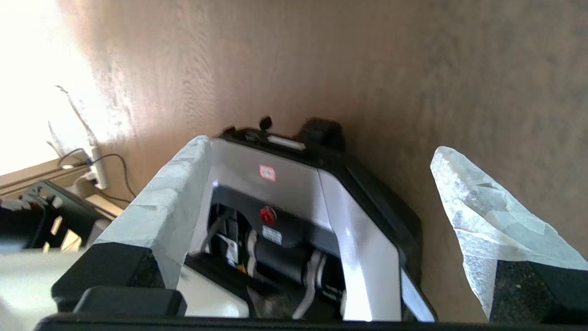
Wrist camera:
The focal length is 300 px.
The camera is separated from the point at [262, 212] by 21 inches.
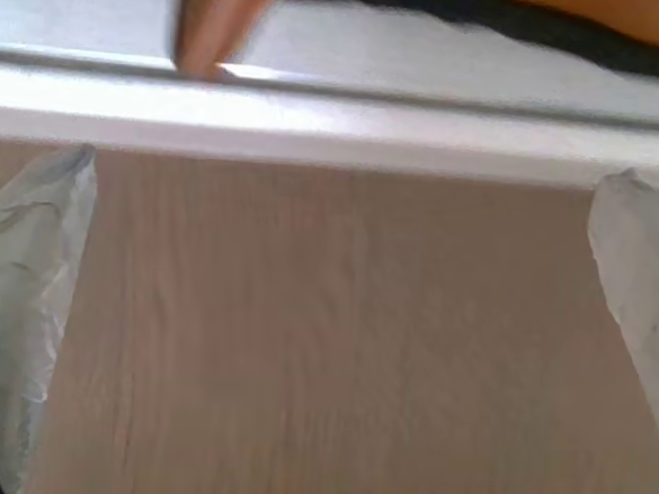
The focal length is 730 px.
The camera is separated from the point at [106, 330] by 15 inches.
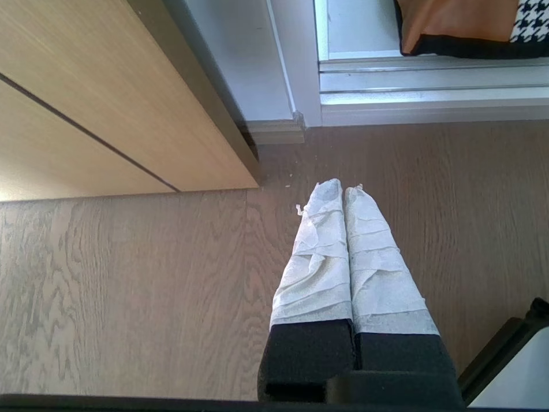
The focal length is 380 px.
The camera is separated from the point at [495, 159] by 27 inches.
